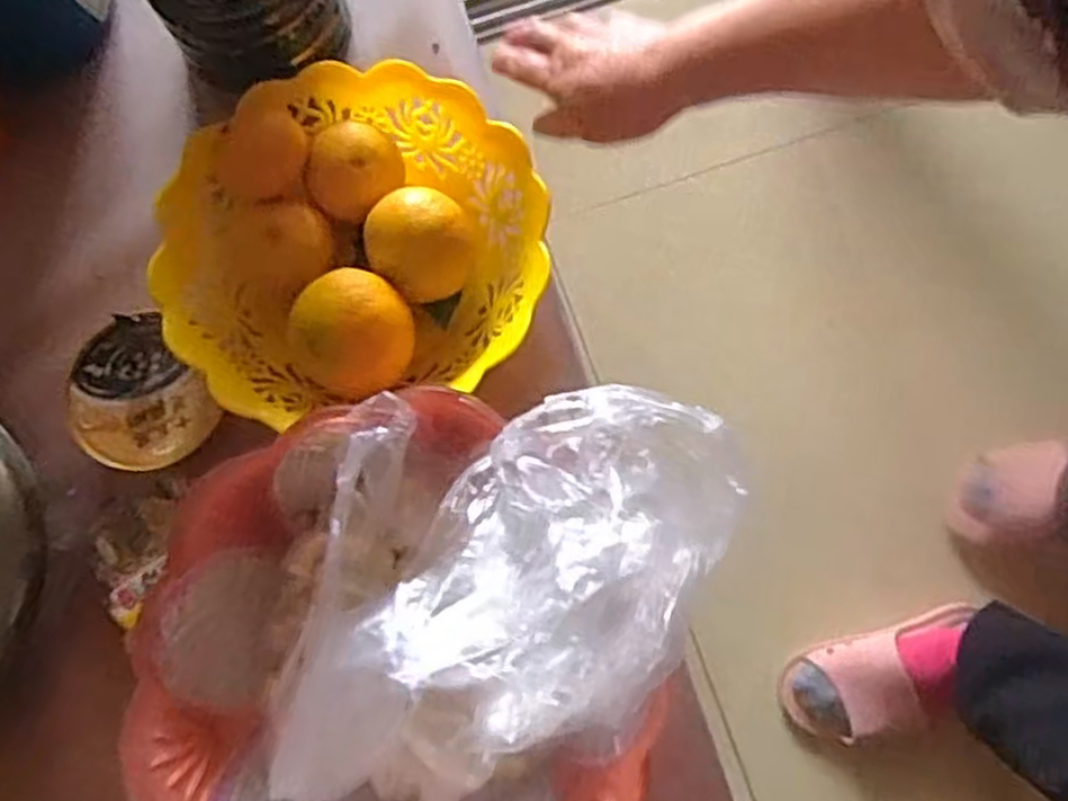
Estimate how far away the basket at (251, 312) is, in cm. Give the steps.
Endpoints: (147, 267), (551, 265)
Real size ≈ 26.2 cm
Apparent size = √((551 − 147)² + (267 − 265)²) = 404 px
Focal length ≈ 900 px
Distance = focal length × real size ÷ apparent size = 900 × 26.2 ÷ 404 = 58.4 cm
